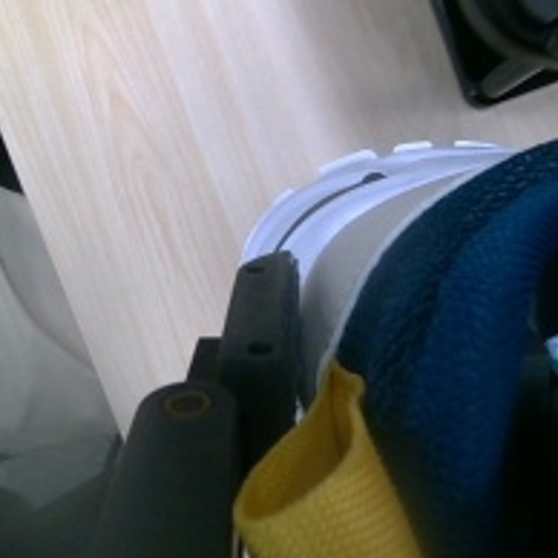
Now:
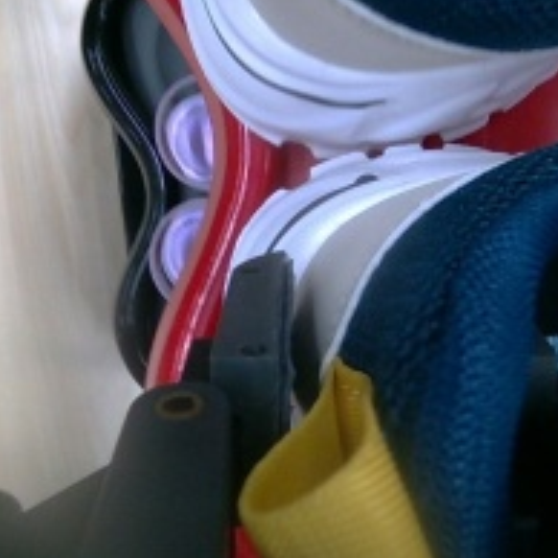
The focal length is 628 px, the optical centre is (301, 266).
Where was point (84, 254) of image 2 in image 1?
out of view
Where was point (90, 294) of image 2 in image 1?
[383, 21]
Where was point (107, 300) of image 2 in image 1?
[405, 24]
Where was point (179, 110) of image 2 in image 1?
out of view
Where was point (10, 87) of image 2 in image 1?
out of view
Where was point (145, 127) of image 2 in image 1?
out of view
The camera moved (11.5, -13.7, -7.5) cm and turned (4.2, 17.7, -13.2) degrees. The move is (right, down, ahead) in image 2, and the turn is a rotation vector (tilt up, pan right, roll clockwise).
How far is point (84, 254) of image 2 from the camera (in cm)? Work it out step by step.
In image 1: out of view, so can't triangulate
Depth by eye ≈ 45.5 cm
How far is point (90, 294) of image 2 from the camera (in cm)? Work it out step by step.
In image 1: (383, 21)
Lens distortion: small
Corrected for the turn = (383, 21) rotated by (-4.2, -17.7, 13.2) degrees = (237, 76)
Shift in y = 76 − 294 = -218 px
Pixels from centre = 76 − 266 = -190 px
Depth = (focal length × move down − pixels from centre × move ahead) ÷ shift = (628 × (-13.7) − (-190) × (-7.5)) ÷ (-218) = (-8603.6 − 1425) ÷ (-218) = -10028.6 ÷ (-218) = 46.0 cm
